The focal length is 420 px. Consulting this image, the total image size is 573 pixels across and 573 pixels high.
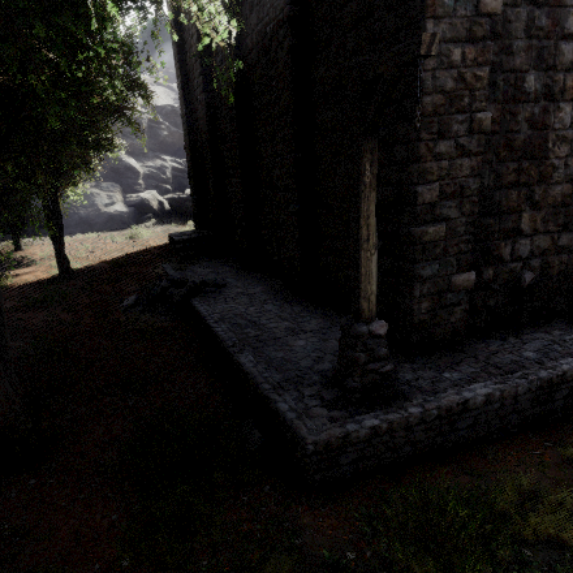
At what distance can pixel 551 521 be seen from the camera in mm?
4945

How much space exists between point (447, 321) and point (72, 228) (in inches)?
1088

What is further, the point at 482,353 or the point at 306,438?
the point at 482,353

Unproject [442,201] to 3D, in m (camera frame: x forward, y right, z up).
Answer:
(7.61, 2.58, 1.39)

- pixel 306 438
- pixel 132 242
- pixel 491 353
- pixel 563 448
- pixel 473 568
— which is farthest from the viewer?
pixel 132 242

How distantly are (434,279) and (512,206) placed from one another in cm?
221

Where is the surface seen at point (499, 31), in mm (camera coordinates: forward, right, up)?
(7631, 3382, 4073)

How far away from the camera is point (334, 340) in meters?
9.21

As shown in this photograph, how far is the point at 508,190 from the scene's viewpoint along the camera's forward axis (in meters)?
8.51

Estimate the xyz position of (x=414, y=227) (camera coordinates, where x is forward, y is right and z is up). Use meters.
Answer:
(7.55, 2.13, 0.96)

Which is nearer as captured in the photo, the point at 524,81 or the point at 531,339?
the point at 524,81

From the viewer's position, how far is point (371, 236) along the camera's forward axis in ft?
20.7

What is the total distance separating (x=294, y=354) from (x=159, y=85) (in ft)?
206

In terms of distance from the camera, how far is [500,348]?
8.42 meters

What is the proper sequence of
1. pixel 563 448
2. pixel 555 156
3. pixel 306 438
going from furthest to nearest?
1. pixel 555 156
2. pixel 563 448
3. pixel 306 438

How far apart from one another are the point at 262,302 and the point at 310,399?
19.1 feet

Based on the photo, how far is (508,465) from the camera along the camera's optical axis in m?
6.08

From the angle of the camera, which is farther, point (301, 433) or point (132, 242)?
point (132, 242)

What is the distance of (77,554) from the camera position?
457 cm

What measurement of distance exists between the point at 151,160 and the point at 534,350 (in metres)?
34.0

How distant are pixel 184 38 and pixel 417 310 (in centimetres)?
2132

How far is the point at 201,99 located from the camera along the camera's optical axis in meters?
19.6

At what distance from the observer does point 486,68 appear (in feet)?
24.1
